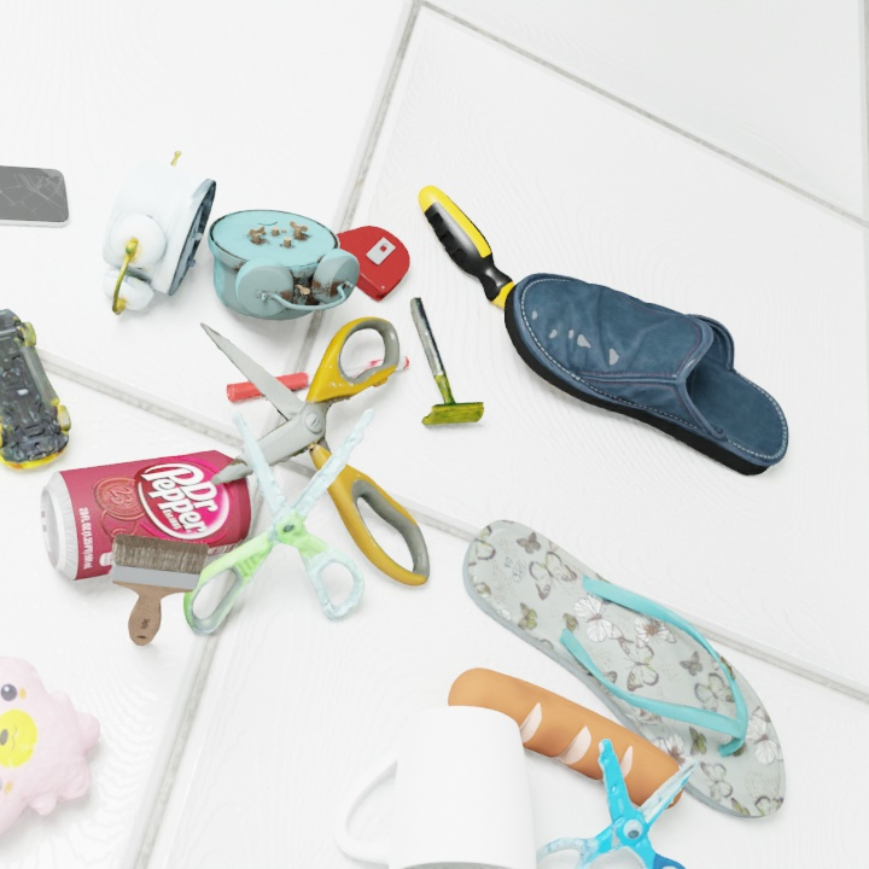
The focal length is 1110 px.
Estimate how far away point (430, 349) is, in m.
0.794
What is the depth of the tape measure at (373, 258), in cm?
83.0
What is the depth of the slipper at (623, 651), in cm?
74.0
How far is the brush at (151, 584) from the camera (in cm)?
58.6
